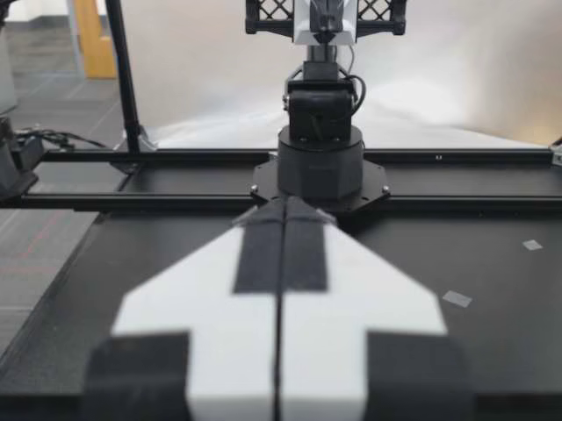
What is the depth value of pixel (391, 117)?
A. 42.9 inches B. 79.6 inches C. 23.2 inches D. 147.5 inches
A.
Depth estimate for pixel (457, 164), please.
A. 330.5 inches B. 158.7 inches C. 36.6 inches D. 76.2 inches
C.
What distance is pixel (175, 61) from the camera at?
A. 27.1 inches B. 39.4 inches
B.
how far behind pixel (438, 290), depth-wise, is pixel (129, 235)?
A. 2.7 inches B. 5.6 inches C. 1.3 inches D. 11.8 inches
B.
